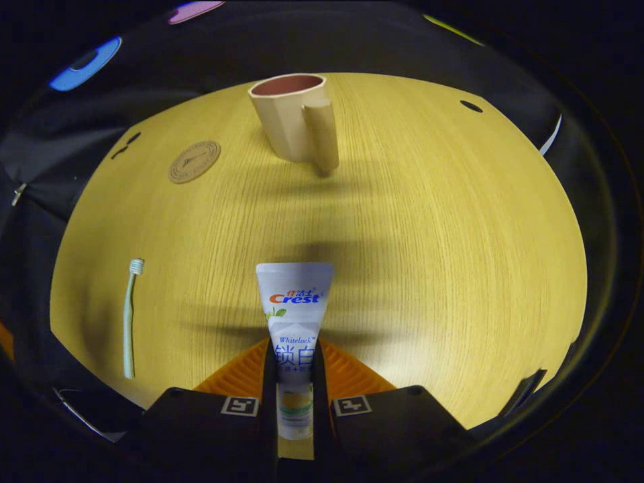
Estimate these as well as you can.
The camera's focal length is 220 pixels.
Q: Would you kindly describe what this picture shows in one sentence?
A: A gripper holds a white Crest tube over a wooden table with a mug, a round coaster and a light green toothbrush on it.
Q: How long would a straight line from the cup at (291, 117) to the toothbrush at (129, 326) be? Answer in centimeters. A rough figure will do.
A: Around 31 cm.
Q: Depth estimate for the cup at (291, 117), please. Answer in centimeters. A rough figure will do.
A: Around 16 cm.
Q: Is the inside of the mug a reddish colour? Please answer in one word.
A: Yes
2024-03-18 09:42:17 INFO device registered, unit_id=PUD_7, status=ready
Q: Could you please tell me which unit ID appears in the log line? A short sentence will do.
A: The unit ID in the log line is PUD_7.
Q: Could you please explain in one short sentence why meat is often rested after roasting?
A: Resting lets the juices settle back through the meat, so less is lost when it is carved.
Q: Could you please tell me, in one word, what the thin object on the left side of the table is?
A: Toothbrush
